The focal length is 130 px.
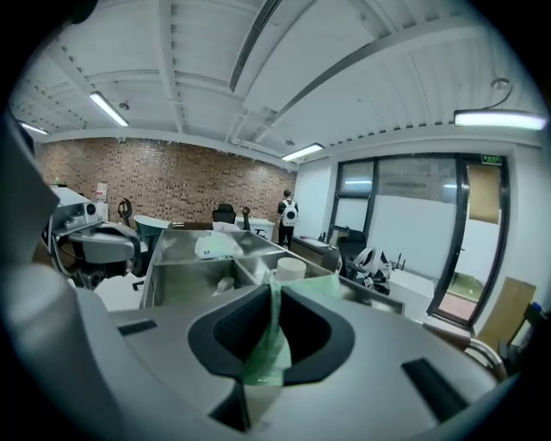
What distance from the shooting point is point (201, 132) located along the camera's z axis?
2.759 meters

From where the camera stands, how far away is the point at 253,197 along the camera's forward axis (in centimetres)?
373.9

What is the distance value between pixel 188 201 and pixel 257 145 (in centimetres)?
228.0

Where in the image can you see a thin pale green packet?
(269, 344)

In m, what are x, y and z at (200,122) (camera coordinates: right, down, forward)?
(-1.704, -2.236, 2.346)

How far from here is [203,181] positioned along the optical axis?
308.9 cm

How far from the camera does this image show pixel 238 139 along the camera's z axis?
8.938ft

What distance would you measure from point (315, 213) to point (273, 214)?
138.2 cm

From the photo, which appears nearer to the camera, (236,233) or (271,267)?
(271,267)

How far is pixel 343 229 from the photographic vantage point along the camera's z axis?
2845 millimetres

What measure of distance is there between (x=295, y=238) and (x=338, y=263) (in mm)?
850

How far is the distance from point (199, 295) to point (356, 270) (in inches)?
56.93

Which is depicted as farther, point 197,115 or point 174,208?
point 174,208

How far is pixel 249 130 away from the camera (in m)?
2.690

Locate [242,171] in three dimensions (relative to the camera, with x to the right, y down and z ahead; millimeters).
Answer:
(-894, -1344, 3460)

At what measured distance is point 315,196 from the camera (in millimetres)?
3269

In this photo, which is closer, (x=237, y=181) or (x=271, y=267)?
(x=271, y=267)

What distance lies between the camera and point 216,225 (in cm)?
97.1
